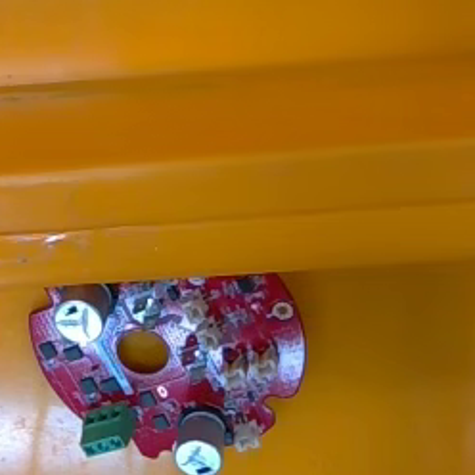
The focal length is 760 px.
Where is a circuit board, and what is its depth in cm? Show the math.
Location: (228, 349)
Edges: (47, 378), (305, 356)
Span in pixels = √((305 − 47)² + (378 − 356)²) = 259 px
Actual span ≈ 8.8 cm
Depth = focal length × actual span ÷ span in pixels = 760 × 8.8 ÷ 259 = 25.8 cm
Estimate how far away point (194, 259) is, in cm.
17.9
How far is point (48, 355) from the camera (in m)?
0.26
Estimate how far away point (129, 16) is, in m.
0.22
